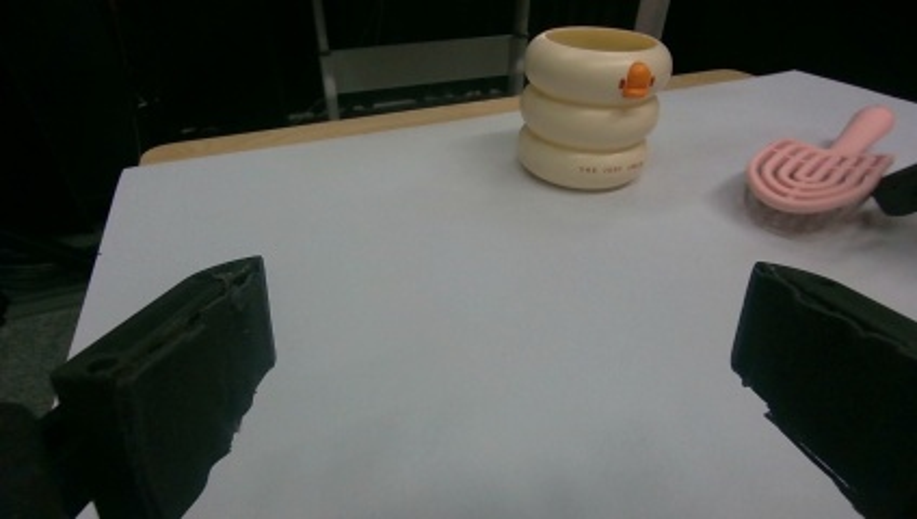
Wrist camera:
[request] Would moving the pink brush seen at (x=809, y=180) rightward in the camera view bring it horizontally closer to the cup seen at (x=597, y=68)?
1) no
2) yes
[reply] 1
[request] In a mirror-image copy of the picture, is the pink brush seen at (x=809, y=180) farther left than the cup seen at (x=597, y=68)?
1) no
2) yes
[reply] 2
